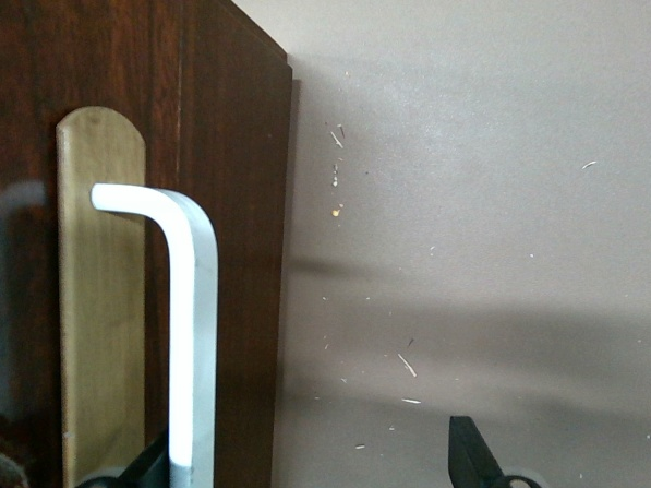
- How far are the gripper fingertips from the handle @ [196, 328]? Answer in a sentence.
- The gap between the jaw tips and the handle @ [196, 328] is about 7.4 cm.
